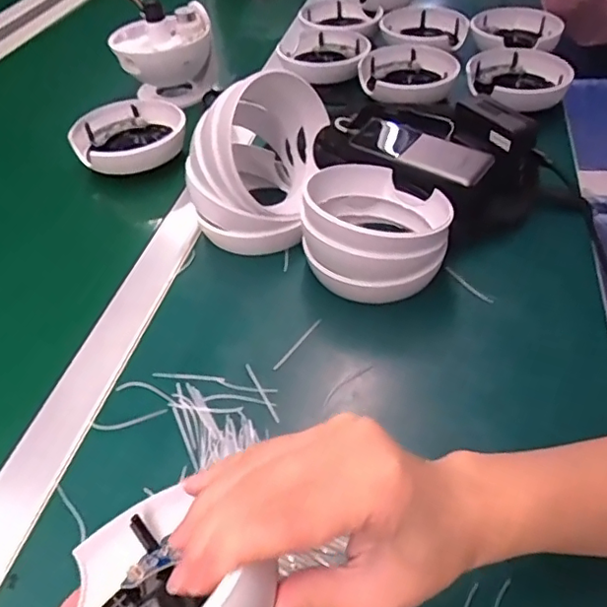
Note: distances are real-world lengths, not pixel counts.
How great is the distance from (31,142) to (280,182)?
1.800 ft

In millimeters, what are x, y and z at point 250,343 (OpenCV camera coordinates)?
(-39, 29, 422)

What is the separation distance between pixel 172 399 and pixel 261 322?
0.09 meters

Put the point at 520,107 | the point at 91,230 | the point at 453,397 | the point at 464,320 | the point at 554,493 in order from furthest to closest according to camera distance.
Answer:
the point at 91,230 → the point at 520,107 → the point at 464,320 → the point at 453,397 → the point at 554,493

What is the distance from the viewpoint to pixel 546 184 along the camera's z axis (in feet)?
1.66

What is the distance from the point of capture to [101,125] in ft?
2.10

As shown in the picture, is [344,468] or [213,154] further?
[213,154]

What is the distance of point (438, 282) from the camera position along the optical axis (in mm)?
462

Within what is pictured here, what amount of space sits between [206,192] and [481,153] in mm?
243

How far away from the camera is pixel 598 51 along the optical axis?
3.941ft

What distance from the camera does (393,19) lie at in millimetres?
831

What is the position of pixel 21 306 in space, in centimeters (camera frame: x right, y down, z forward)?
(-45.8, 0.5, 94.8)

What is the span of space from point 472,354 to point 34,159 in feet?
2.57

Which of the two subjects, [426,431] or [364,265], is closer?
[426,431]

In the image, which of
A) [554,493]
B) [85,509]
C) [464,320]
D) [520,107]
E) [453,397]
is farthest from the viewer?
[520,107]

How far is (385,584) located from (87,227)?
2.818 feet

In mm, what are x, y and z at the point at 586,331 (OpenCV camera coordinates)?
(209, 21, 410)

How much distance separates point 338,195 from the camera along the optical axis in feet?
1.61

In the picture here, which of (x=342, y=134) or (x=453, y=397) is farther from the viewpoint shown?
(x=342, y=134)

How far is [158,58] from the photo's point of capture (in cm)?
65.1

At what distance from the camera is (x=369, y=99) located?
2.177 ft

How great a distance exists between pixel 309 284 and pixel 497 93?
0.34 metres

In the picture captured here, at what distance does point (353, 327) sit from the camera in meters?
0.43
